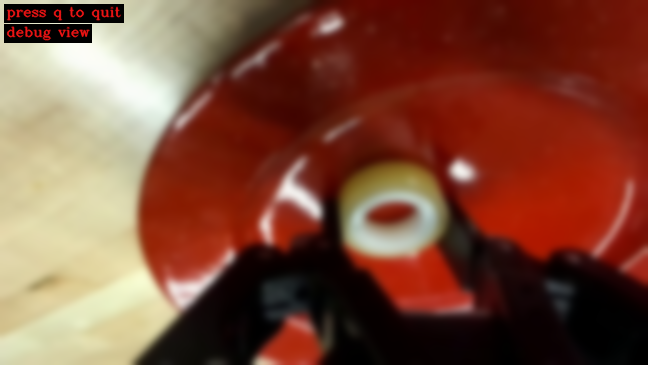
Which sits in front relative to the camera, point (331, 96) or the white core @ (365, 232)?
point (331, 96)

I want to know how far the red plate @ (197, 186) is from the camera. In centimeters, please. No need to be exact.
15 centimetres

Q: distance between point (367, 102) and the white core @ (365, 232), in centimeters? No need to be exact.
6 centimetres

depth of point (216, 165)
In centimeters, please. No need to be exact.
14 centimetres

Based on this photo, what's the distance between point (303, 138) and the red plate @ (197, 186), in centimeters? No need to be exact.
5 centimetres

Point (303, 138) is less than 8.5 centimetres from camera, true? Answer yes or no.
no

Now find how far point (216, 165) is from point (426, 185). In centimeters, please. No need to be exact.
8 centimetres

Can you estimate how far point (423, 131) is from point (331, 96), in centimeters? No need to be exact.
4 centimetres

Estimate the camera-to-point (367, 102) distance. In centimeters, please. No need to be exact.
13 centimetres

